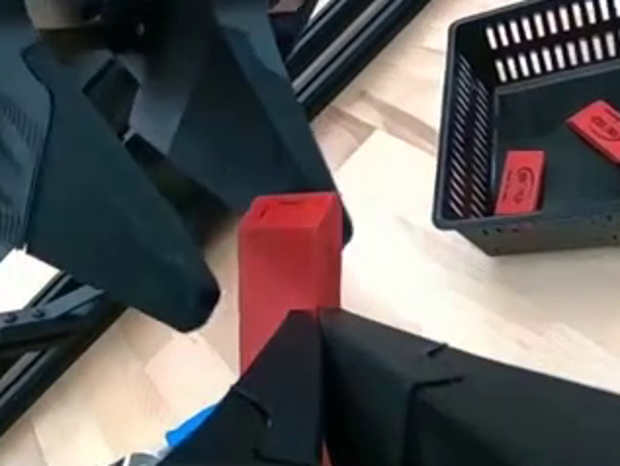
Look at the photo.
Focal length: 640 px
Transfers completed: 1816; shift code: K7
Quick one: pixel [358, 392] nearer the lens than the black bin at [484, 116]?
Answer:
Yes
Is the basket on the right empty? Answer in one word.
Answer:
No
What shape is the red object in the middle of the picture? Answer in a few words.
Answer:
A tall rectangular block
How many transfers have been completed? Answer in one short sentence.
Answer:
1816 transfers have been completed.
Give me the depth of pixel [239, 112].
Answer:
The depth at pixel [239, 112] is 5.9 inches.
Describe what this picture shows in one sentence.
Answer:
Black robot parts surround an upright red block over a light wooden surface, with a black basket holding red pieces on the right.
